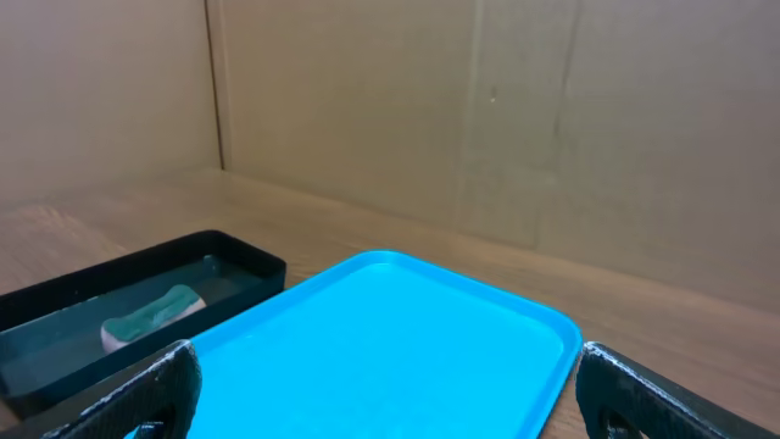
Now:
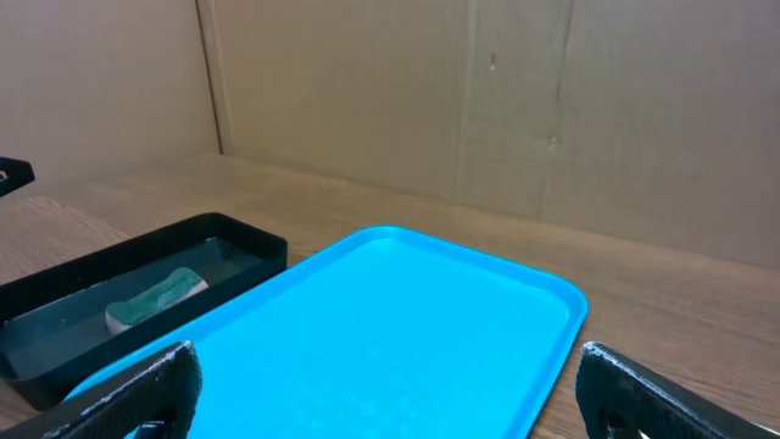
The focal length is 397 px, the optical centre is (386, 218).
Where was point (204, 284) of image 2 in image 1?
[201, 303]
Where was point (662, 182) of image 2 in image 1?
[656, 218]
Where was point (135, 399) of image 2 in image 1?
on the gripper
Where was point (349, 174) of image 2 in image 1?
[348, 196]
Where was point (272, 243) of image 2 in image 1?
[271, 263]
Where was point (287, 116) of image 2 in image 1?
[290, 136]
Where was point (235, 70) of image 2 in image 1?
[242, 89]
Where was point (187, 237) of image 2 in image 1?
[186, 253]
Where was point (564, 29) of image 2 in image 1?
[564, 68]
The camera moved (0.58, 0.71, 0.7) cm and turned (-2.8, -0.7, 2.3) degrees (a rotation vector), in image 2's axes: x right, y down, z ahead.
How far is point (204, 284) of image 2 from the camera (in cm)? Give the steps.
Match in image 1: (201, 303)
Lens distortion: small
Without the rotation = (201, 303) rotated by (2.8, 0.7, -2.3) degrees = (212, 290)
Shift in x = 212 − 204 = 8 px, too small to triangulate
Depth ≈ 42.7 cm
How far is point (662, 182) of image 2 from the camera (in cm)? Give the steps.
Match in image 1: (656, 218)
Lens distortion: small
Without the rotation = (656, 218) rotated by (2.8, 0.7, -2.3) degrees = (663, 187)
Shift in y = 187 − 182 = 5 px, too small to triangulate
Depth ≈ 50.5 cm
